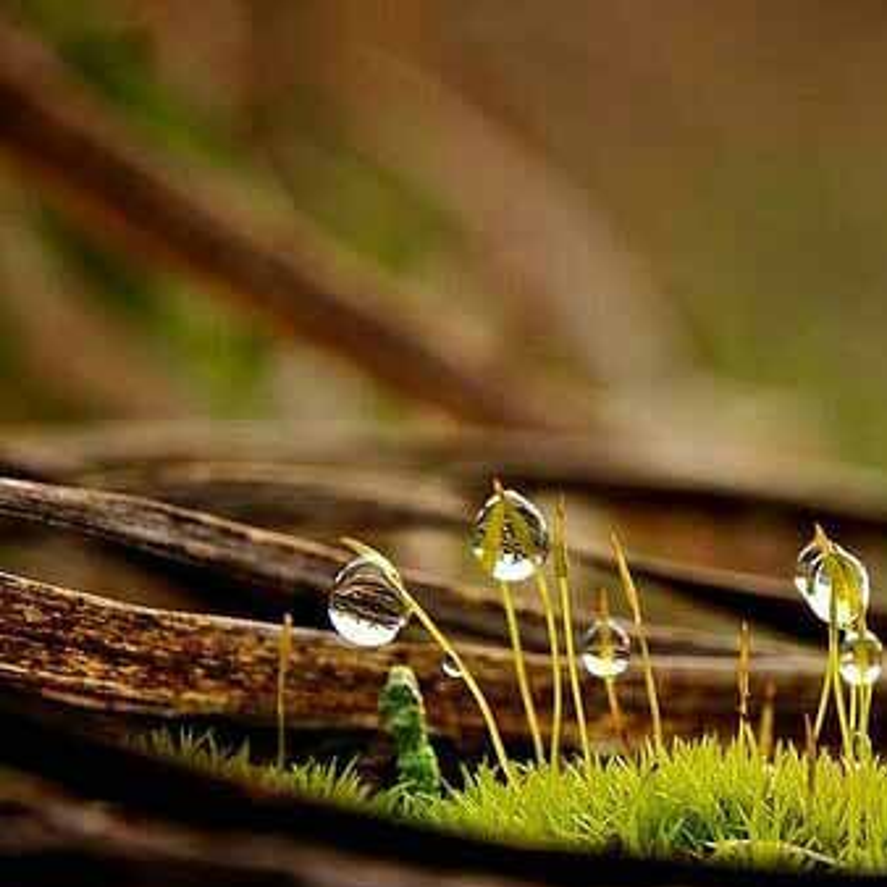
the thin plant stem at column 568, row 618 measured length - 14 mm.
